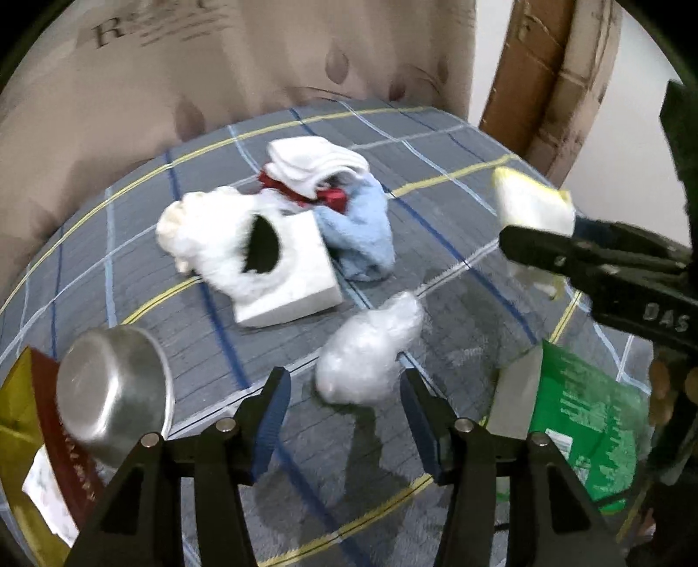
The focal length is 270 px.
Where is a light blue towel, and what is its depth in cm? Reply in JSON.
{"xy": [360, 235], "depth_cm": 17.9}
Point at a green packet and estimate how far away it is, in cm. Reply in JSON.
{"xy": [529, 400], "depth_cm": 11.4}
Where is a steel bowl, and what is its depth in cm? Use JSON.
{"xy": [127, 406], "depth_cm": 12.1}
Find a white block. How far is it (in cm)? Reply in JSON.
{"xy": [311, 290], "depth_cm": 16.5}
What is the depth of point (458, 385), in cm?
16.8
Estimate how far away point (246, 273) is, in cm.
15.5
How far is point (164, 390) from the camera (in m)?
0.154
